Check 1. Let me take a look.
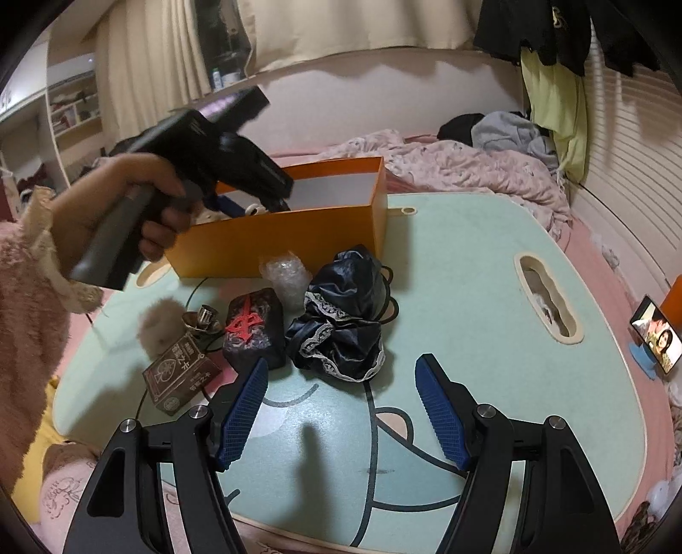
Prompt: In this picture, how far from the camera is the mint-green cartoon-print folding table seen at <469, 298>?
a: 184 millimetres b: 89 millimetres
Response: a: 184 millimetres

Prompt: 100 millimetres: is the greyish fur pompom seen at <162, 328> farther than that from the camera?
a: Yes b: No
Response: a: Yes

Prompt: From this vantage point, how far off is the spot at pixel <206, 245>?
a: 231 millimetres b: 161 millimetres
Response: a: 231 millimetres

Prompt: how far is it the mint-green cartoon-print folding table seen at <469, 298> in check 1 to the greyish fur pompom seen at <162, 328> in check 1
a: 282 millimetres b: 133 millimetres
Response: a: 282 millimetres

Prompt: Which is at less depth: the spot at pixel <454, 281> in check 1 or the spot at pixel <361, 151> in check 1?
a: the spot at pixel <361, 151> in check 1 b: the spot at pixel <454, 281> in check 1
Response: b: the spot at pixel <454, 281> in check 1

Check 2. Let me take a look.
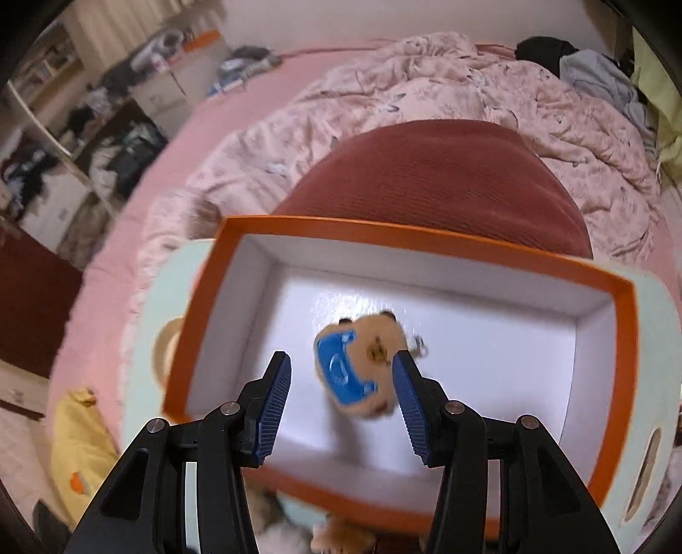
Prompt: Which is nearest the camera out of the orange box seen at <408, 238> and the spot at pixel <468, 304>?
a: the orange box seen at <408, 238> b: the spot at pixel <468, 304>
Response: a: the orange box seen at <408, 238>

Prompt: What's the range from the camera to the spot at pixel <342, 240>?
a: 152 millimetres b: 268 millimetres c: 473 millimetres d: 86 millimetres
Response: a: 152 millimetres

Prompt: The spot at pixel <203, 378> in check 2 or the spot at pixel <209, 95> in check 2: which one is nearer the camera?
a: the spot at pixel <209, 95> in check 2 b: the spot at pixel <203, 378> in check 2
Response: b: the spot at pixel <203, 378> in check 2

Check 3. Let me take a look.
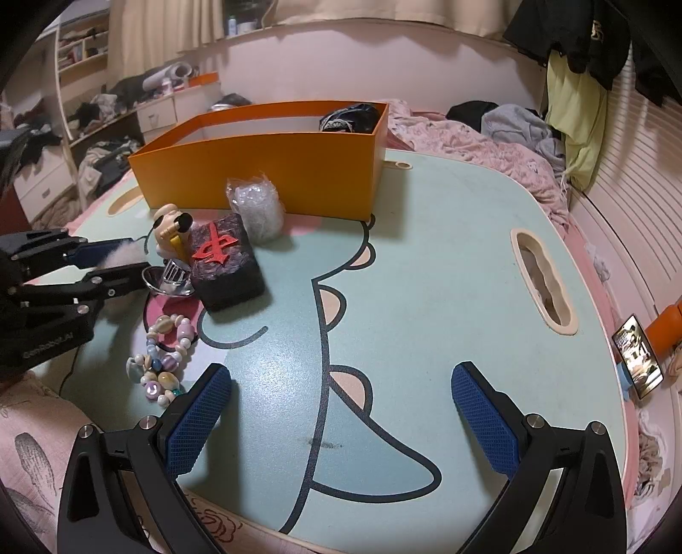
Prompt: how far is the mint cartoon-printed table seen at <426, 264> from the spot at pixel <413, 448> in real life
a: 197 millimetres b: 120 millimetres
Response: b: 120 millimetres

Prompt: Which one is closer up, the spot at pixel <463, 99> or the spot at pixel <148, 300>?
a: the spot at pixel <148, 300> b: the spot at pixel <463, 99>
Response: a: the spot at pixel <148, 300>

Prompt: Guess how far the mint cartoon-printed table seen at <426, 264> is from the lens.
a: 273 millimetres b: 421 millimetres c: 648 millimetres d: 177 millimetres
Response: d: 177 millimetres

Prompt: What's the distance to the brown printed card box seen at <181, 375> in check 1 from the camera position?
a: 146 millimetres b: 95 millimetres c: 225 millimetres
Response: a: 146 millimetres

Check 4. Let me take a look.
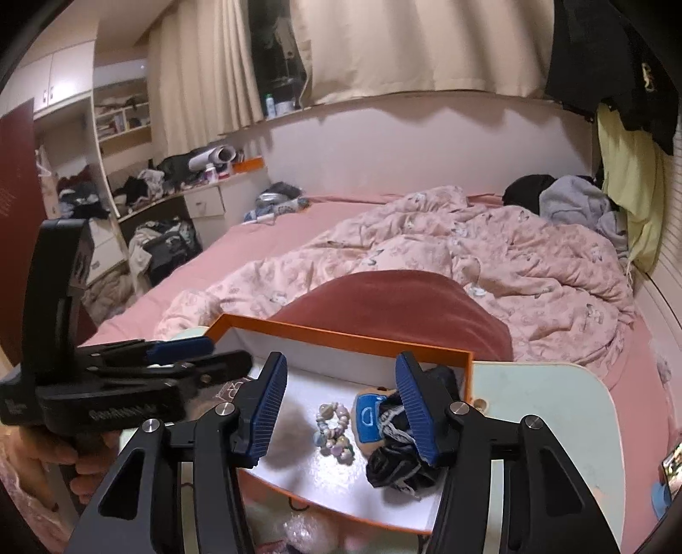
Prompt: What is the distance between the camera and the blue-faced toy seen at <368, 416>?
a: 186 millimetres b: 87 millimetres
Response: a: 186 millimetres

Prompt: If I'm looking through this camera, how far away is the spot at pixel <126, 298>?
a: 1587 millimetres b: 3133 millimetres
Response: a: 1587 millimetres

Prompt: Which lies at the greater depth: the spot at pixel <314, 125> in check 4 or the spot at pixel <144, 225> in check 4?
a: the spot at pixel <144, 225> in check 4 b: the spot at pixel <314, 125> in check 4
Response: a: the spot at pixel <144, 225> in check 4

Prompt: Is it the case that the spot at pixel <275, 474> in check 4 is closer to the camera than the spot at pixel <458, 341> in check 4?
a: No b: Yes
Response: b: Yes

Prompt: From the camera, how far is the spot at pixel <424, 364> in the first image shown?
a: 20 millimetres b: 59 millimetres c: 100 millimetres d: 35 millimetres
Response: c: 100 millimetres

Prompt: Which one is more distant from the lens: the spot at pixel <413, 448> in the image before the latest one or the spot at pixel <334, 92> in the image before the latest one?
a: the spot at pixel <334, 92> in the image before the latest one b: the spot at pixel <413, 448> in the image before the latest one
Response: a: the spot at pixel <334, 92> in the image before the latest one

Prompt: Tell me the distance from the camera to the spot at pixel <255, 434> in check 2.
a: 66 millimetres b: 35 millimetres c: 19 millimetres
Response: a: 66 millimetres

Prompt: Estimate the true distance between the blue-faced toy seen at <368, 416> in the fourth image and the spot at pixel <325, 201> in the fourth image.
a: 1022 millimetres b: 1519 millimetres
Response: b: 1519 millimetres

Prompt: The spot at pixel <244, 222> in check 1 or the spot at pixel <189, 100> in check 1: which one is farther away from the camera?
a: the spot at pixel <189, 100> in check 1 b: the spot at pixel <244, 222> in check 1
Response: a: the spot at pixel <189, 100> in check 1

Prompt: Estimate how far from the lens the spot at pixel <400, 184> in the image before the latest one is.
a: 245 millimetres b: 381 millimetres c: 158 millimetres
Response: a: 245 millimetres

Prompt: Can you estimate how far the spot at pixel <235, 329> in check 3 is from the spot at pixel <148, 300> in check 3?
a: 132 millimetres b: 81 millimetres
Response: b: 81 millimetres

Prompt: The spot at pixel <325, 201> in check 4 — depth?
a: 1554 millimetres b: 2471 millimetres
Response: a: 1554 millimetres

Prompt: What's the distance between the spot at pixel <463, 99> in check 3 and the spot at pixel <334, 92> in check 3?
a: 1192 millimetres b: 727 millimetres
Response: b: 727 millimetres

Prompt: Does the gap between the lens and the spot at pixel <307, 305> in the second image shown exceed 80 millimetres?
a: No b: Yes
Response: b: Yes

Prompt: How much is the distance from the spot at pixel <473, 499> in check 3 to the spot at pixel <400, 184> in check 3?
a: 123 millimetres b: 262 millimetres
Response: b: 262 millimetres

